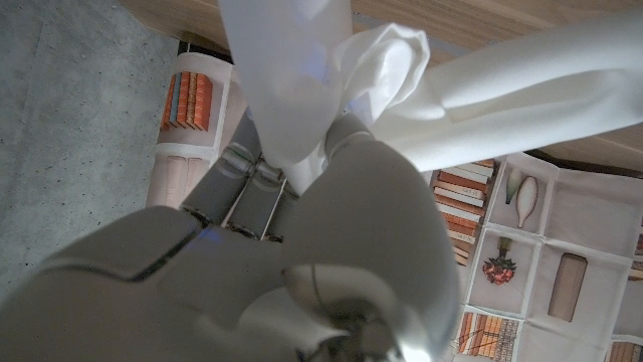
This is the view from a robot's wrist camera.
**Estimate the real-world distance between the surface at (106, 20) and the surface at (533, 205). In inches, please.**
41.0 inches

**Estimate the real-world distance between the surface at (440, 25) and the surface at (527, 171). In inches, please.**
19.2 inches

**Estimate the real-world distance between the surface at (430, 19) and the surface at (460, 250). In inches, please.**
19.1 inches

**is the surface at (533, 205) further away than 10 inches from cam
(Y/N)**
Y

